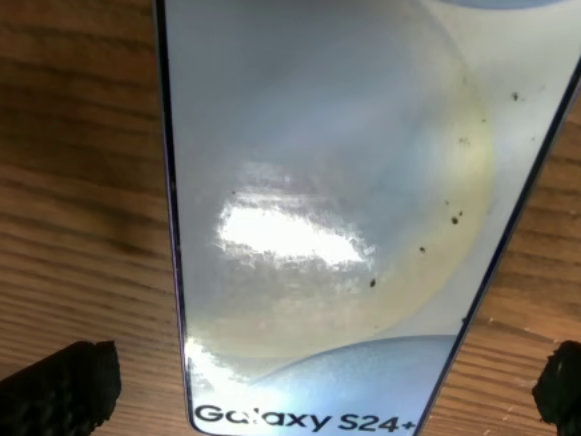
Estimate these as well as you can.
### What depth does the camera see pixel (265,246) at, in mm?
99 mm

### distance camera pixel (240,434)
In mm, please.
143 mm

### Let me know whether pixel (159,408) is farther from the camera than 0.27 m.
nope

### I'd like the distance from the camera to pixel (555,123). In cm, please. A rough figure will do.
8 cm

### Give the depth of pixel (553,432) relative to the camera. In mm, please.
156 mm

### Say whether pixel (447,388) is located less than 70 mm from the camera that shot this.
nope

